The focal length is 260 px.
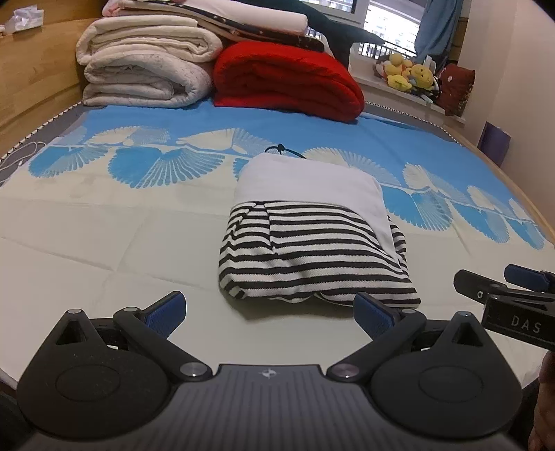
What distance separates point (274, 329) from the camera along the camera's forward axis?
28.0 centimetres

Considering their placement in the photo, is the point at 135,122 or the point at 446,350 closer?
the point at 446,350

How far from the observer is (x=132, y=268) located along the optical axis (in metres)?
0.309

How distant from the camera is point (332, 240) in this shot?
30.2cm

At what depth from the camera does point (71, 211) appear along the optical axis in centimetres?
36.0

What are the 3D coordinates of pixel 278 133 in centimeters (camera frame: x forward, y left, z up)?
(70.0, -1.7, 27.9)

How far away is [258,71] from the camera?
29.52 inches

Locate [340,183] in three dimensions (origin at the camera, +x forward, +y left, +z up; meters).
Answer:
(0.391, -0.107, 0.077)

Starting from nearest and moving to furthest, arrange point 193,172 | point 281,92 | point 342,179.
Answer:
point 342,179
point 193,172
point 281,92

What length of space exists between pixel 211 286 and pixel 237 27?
908 mm

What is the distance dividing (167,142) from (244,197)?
35.3cm

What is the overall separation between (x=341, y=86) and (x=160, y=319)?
0.928 m

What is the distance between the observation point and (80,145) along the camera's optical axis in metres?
0.536

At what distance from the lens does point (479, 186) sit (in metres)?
0.741

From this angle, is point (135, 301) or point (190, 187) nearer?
point (135, 301)

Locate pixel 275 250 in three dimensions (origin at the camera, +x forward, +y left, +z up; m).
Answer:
(0.284, -0.004, -0.020)

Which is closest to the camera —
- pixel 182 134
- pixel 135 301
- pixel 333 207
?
pixel 135 301

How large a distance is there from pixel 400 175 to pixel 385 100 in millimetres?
945

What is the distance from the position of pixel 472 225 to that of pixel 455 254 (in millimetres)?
194

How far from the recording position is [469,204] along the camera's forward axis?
61.0 centimetres

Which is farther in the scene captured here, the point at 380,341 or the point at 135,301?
the point at 135,301

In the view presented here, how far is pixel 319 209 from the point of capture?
0.337 metres

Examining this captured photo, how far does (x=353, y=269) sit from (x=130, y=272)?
0.281 meters
